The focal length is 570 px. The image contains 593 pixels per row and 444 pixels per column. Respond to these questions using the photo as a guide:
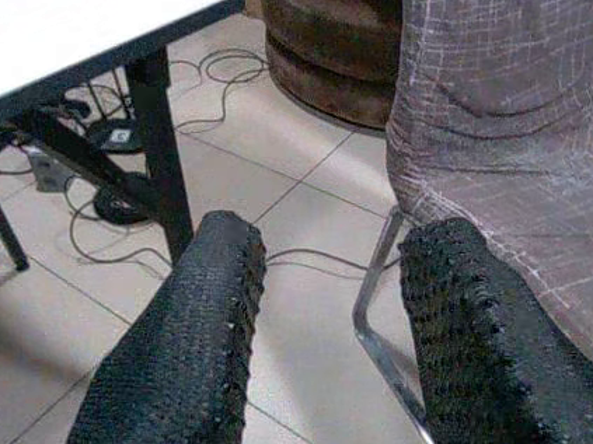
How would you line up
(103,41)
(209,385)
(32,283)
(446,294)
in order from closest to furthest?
(209,385) < (446,294) < (103,41) < (32,283)

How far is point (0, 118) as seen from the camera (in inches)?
13.42

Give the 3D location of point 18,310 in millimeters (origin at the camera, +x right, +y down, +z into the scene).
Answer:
(-528, 167, 1086)

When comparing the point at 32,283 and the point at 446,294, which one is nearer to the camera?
the point at 446,294

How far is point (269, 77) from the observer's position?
168.4 centimetres

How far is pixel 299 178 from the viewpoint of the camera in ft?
4.386

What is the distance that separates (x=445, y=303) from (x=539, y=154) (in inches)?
29.03

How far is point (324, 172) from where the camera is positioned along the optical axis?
134.6cm

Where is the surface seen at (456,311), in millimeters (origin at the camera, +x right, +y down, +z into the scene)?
(22, 12, 81)

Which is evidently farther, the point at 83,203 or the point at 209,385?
the point at 83,203

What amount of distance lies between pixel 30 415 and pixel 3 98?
0.745 metres

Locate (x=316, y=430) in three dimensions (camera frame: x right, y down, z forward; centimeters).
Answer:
(2.9, 32.3, 90.4)

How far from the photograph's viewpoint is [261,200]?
128.7 cm

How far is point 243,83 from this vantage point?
1.671 metres

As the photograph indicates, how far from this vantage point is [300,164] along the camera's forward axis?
54.06 inches

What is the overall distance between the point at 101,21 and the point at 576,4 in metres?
0.613

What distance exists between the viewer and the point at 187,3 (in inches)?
17.18

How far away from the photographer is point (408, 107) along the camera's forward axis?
693 millimetres

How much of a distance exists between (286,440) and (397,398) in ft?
0.617

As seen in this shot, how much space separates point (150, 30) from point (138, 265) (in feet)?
2.675

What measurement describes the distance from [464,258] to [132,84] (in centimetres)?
44.0

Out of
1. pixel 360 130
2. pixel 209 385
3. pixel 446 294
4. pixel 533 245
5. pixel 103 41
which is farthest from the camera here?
pixel 360 130
